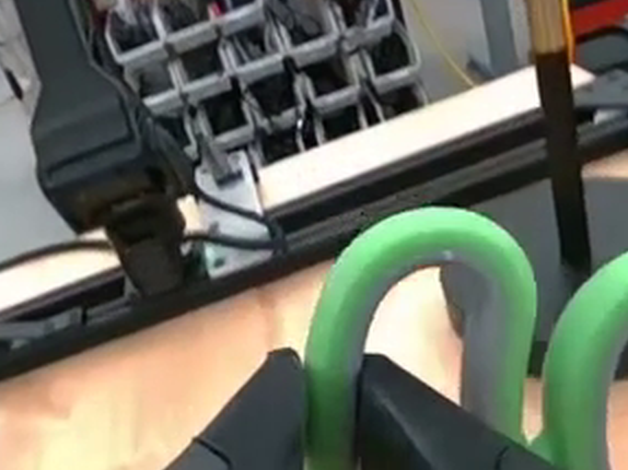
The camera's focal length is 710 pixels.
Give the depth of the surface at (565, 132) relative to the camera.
approx. 36 centimeters
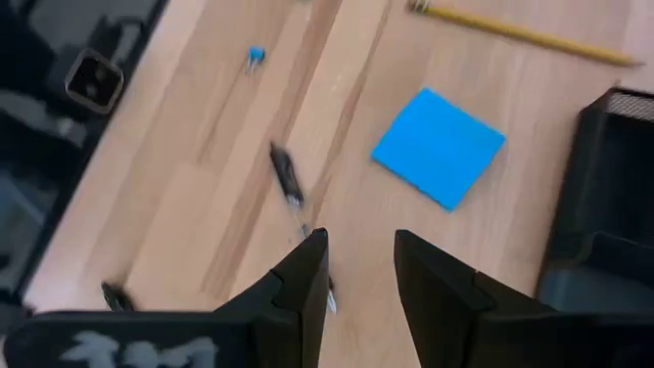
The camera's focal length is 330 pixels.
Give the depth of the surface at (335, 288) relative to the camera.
approx. 25 centimeters
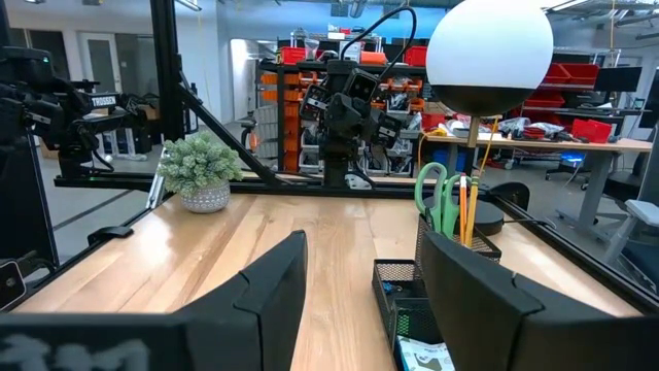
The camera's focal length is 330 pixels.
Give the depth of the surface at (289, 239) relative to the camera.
approx. 10 centimeters
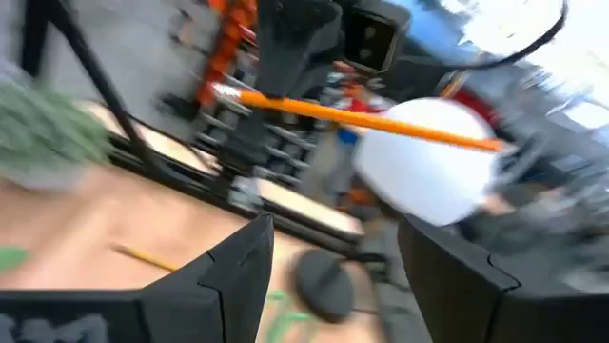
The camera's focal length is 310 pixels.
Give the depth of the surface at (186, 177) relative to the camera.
approx. 62 centimeters
